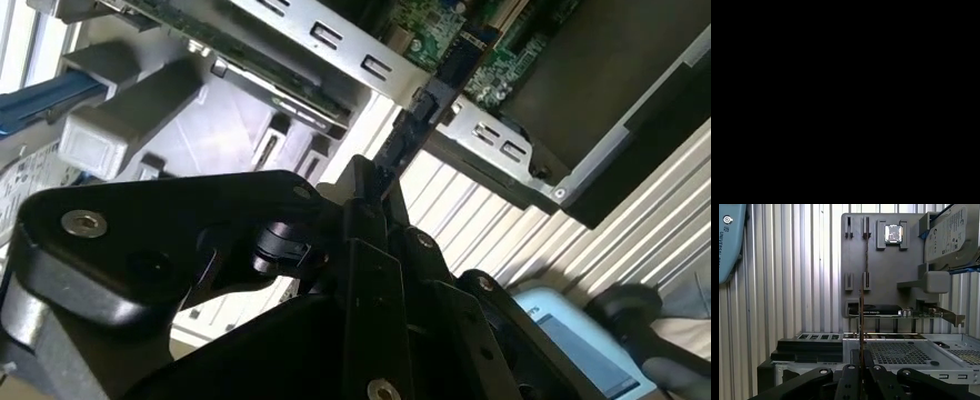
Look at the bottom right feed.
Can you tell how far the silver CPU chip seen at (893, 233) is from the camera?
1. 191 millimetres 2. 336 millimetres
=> 2. 336 millimetres
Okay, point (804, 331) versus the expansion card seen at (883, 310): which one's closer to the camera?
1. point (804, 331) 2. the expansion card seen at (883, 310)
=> 2. the expansion card seen at (883, 310)
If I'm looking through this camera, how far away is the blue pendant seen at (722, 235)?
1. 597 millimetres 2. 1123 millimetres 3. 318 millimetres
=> 3. 318 millimetres
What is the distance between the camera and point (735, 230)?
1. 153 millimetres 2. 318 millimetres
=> 2. 318 millimetres
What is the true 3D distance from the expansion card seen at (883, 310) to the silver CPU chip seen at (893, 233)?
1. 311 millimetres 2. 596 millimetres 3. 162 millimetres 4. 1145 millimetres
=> 3. 162 millimetres
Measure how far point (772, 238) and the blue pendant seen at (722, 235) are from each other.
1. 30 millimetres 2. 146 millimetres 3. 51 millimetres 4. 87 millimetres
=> 4. 87 millimetres
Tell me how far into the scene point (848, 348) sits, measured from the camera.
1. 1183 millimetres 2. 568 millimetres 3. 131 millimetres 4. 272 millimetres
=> 4. 272 millimetres
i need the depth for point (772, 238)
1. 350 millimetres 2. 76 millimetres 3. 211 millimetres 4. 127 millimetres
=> 1. 350 millimetres
